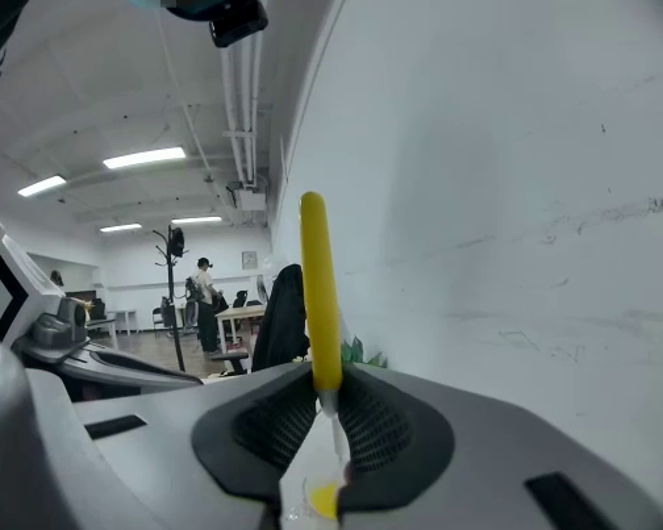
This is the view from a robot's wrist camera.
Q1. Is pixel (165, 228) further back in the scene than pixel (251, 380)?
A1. yes

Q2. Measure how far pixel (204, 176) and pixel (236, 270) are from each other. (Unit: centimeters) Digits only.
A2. 260

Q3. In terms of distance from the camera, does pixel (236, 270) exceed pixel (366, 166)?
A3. yes

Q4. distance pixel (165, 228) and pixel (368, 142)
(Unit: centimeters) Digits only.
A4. 666

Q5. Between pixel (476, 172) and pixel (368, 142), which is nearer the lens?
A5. pixel (476, 172)

